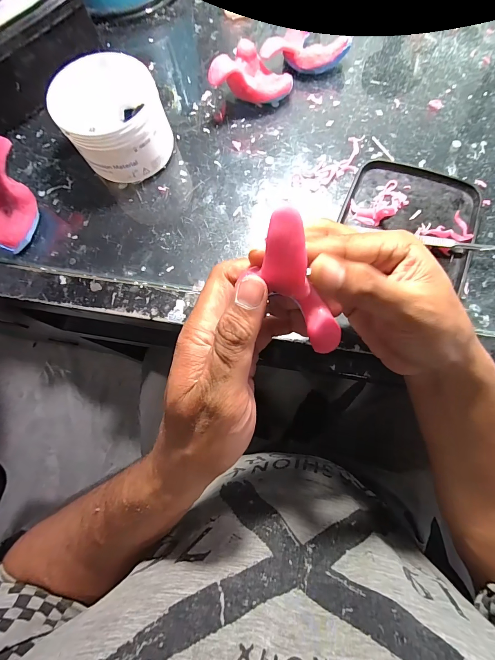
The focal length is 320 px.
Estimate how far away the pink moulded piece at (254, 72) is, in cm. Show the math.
Opposite edges: (219, 54), (277, 103)
Real size ≈ 7.8 cm
Size in the image = √((277 - 219)² + (103 - 54)²) = 76 px
Distance = focal length × real size / size in the image = 320 × 7.8 / 76 = 32.8 cm
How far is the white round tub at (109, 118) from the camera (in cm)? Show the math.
Opposite edges: (74, 61), (160, 171)
Real size ≈ 13.1 cm
Size in the image = √((160 - 74)² + (171 - 61)²) = 140 px
Distance = focal length × real size / size in the image = 320 × 13.1 / 140 = 29.9 cm
